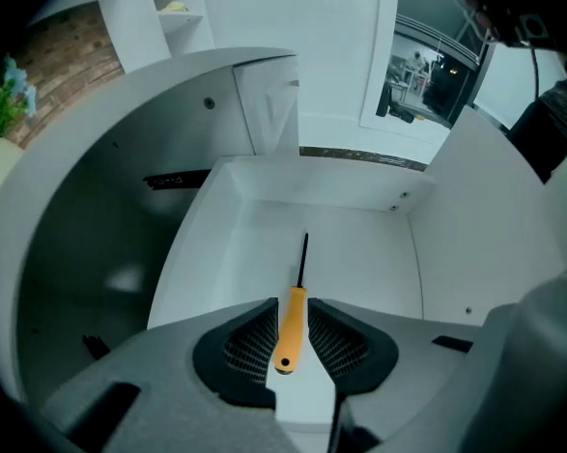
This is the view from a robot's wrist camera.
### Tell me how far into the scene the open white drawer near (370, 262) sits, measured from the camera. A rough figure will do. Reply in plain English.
From where the picture was taken, the open white drawer near (370, 262) is about 18 cm away.

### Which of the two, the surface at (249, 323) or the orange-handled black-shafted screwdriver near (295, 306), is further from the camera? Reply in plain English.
When the surface at (249, 323) and the orange-handled black-shafted screwdriver near (295, 306) are compared by camera distance, the farther is the orange-handled black-shafted screwdriver near (295, 306).

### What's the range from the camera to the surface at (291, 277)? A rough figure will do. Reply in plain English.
From the look of it, the surface at (291, 277) is 18 cm from the camera.

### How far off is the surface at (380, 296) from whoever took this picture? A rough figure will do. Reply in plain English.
From the lens, the surface at (380, 296) is about 16 cm away.

